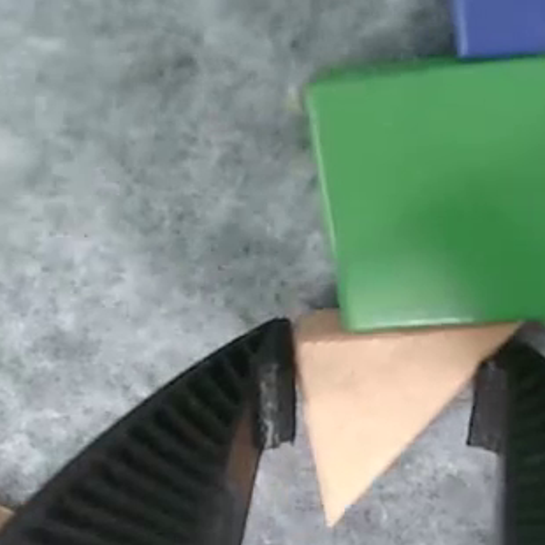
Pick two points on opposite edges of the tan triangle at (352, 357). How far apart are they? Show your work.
True span ≈ 2.4 cm
Edge pixels: (307, 315), (426, 427)
Span in pixels = √((426 − 307)² + (427 − 315)²) = 163 px
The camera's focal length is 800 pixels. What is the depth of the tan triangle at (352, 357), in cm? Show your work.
Depth = focal length × true span / span in pixels = 800 × 2.4 / 163 = 11.8 cm
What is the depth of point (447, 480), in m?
0.13
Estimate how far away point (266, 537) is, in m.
0.14
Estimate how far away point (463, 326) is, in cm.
11.1
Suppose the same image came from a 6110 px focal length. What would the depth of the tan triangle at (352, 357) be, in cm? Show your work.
Depth = focal length × true span / span in pixels = 6110 × 2.4 / 163 = 90.0 cm
